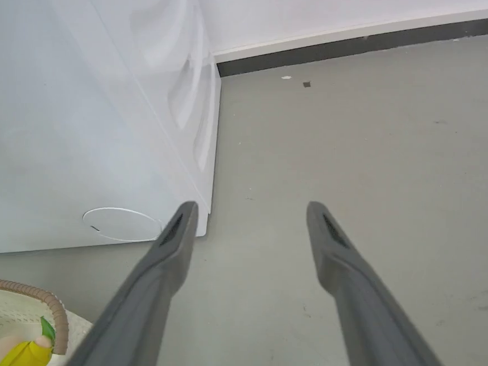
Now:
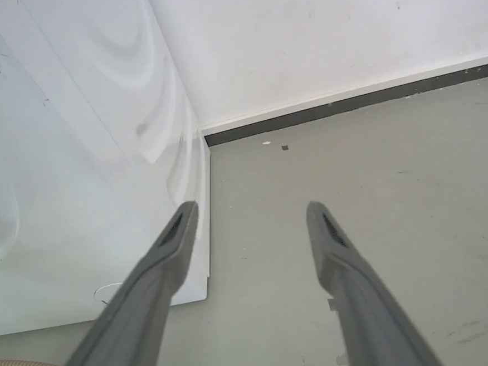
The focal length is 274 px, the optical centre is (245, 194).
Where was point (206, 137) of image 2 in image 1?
[219, 65]
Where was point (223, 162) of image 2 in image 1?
[235, 95]
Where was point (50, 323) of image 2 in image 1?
[39, 246]
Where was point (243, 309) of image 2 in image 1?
[244, 251]
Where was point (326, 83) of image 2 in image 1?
[364, 10]
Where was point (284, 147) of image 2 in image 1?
[306, 84]
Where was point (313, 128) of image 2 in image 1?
[342, 65]
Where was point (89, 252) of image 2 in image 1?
[74, 166]
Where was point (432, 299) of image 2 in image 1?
[453, 261]
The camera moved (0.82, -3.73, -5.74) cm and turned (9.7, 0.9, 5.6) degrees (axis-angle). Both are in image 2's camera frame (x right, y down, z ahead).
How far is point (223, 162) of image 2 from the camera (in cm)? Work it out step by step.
Match in image 1: (235, 95)
Lens distortion: small
Corrected for the turn = (235, 95) rotated by (-9.7, -0.9, -5.6) degrees = (224, 146)
Disparity in y = 146 − 162 = -16 px
Pixels from centre = 146 − 194 = -48 px
Depth = (focal length × move down − pixels from centre × move ahead) ÷ disparity = (274 × (-3.73) − (-48) × (-5.74)) ÷ (-16) = (-1022.02 − 275.52) ÷ (-16) = -1297.54 ÷ (-16) = 81.1 cm
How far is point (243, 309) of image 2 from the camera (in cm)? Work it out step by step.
Match in image 1: (244, 251)
Lens distortion: small
Corrected for the turn = (244, 251) rotated by (-9.7, -0.9, -5.6) degrees = (248, 302)
Disparity in y = 302 − 309 = -7 px, too small to triangulate
Depth ≈ 50.0 cm
